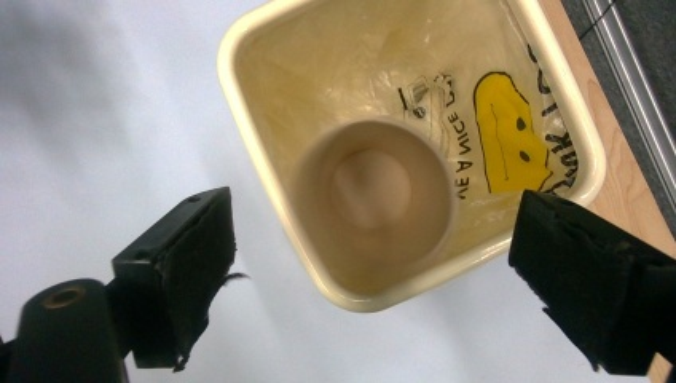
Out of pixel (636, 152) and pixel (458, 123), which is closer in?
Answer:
pixel (458, 123)
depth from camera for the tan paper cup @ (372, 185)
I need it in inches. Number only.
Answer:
11.6
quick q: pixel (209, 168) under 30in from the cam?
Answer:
Yes
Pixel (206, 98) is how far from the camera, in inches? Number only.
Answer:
12.0
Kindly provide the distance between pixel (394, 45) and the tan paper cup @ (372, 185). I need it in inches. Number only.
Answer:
4.4
